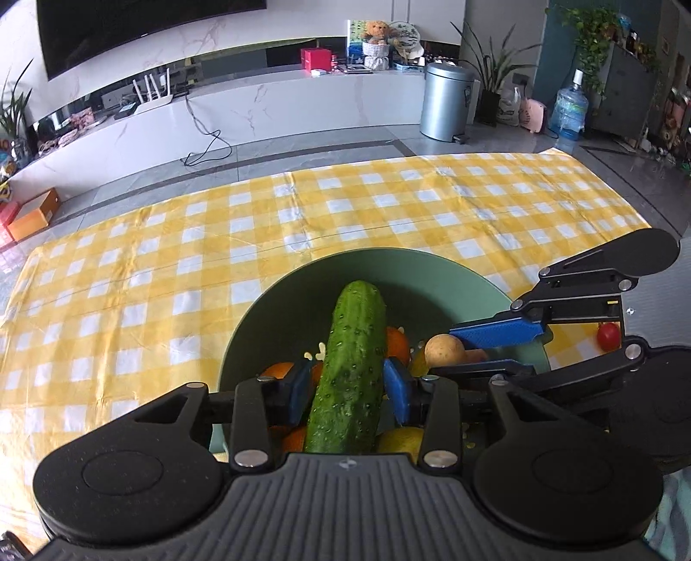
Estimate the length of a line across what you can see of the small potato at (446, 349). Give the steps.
Actual size ≈ 2.3 cm
Endpoints: (424, 352), (464, 347)
Size in pixels = √((464 − 424)² + (352 − 347)²) = 40 px
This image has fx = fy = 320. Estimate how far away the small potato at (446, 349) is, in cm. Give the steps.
Depth = focal length × actual size ÷ size in pixels = 320 × 2.3 ÷ 40 = 18.4 cm
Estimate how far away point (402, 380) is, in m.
0.12
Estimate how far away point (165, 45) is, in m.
1.09
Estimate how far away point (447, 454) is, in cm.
6.2
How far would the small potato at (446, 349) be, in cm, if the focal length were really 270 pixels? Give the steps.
Depth = focal length × actual size ÷ size in pixels = 270 × 2.3 ÷ 40 = 15.5 cm
